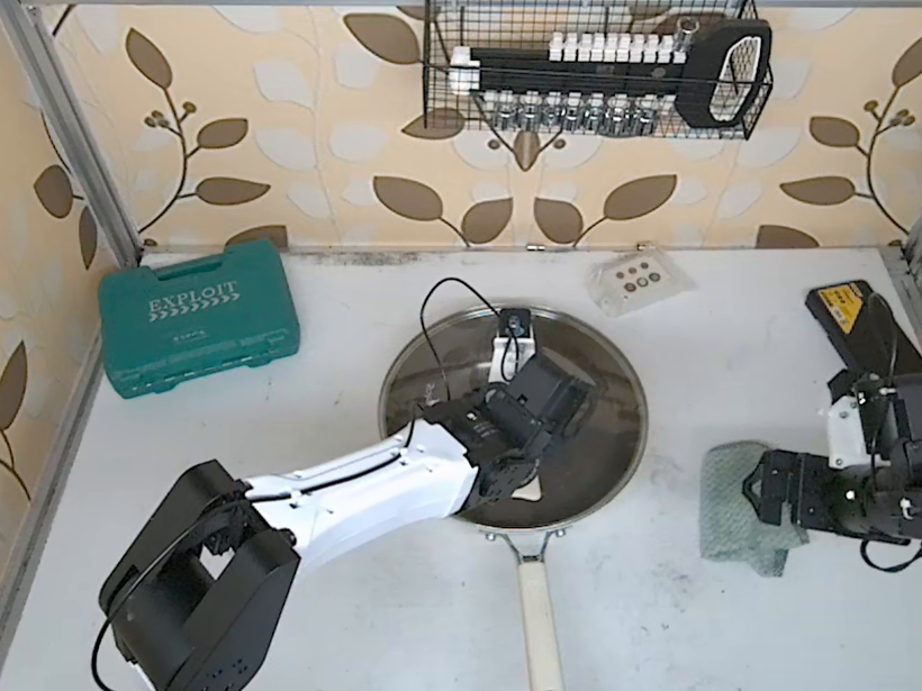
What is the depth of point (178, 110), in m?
1.086
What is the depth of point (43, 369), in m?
1.013
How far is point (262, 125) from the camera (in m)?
1.091
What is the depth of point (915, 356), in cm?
108.8
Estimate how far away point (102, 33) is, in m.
1.005
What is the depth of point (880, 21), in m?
0.982
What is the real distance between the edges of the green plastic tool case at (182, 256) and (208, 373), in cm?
20.3
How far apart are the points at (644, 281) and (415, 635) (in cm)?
56.7
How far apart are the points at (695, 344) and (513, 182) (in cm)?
33.8
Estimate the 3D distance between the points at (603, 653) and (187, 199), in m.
0.832
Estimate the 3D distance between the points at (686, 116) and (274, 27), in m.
0.494
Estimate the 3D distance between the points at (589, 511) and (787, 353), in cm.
41.5
